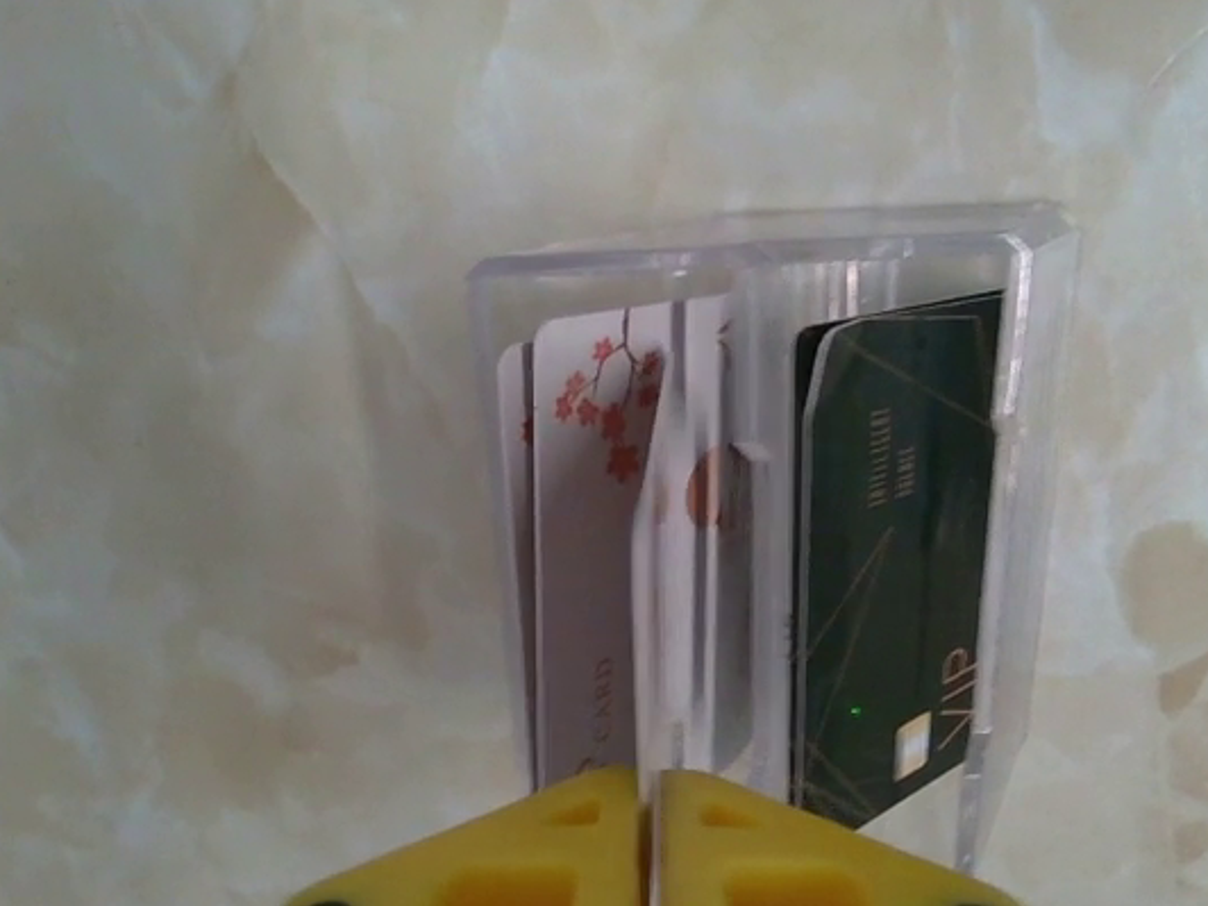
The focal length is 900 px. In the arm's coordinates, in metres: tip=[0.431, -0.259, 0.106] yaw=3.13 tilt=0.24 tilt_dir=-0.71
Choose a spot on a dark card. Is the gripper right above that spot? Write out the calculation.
Dark card: pixel (900, 548)
Spot straight below the gripper: (700, 652)
Error right in the image ≈ 0.028 m
Error up in the image ≈ 0.010 m
Image right, in the arm's axes = (cos(yaw), sin(yaw)) = (cos(3.13), sin(3.13)) = (-1.000, 0.012)
Image up, in the arm's axes = (-sin(yaw), cos(yaw)) = (-0.012, -1.000)
Move = error right × image right + error up × image up = 0.028 × (-1.000, 0.012) + 0.010 × (-0.012, -1.000) = (-0.028, -0.010) m
Goal = tip + move = (0.431, -0.259) + (-0.028, -0.010) = (0.403, -0.269) m
Distance to move = √((-0.028)² + (-0.010)²) = 0.030 m
Lined up (within 0.02 m)? 0.030 ≥ 0.02, so no
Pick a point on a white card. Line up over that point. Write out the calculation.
White card: pixel (593, 616)
Spot straight below the gripper: (700, 652)
Error right in the image ≈ -0.013 m
Error up in the image ≈ 0.008 m
Image right, in the arm's axes = (cos(yaw), sin(yaw)) = (cos(3.13), sin(3.13)) = (-1.000, 0.012)
Image up, in the arm's axes = (-sin(yaw), cos(yaw)) = (-0.012, -1.000)
Move = error right × image right + error up × image up = -0.013 × (-1.000, 0.012) + 0.008 × (-0.012, -1.000) = (0.013, -0.008) m
Goal = tip + move = (0.431, -0.259) + (0.013, -0.008) = (0.444, -0.267) m
Distance to move = √(0.013² + (-0.008)²) = 0.015 m
Already lined up (within 0.02 m)? 0.015 < 0.02, so yes
